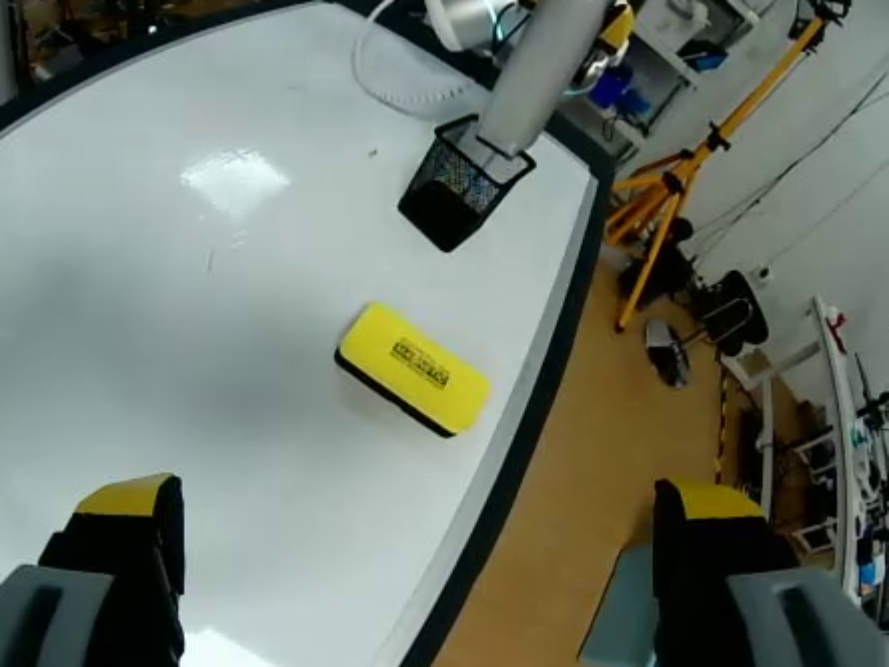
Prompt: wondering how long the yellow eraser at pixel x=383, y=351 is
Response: About 110 millimeters.

